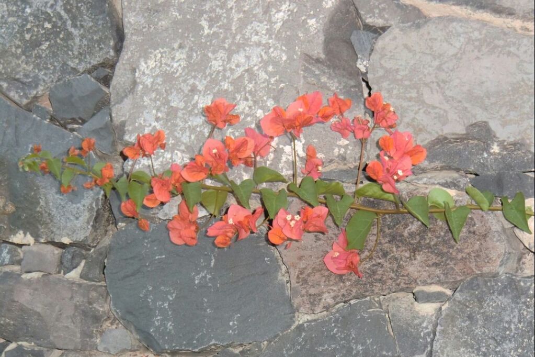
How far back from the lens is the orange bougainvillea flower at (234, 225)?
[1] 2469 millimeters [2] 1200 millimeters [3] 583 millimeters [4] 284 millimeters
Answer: 2
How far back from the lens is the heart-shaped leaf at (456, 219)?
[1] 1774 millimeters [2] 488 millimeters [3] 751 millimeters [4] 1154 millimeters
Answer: 4
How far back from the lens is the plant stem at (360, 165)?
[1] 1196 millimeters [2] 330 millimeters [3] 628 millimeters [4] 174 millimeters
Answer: 1
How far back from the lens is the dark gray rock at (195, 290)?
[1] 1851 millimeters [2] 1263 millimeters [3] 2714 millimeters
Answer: 2
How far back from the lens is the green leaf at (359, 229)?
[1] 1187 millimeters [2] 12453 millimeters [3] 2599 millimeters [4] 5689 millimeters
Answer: 1
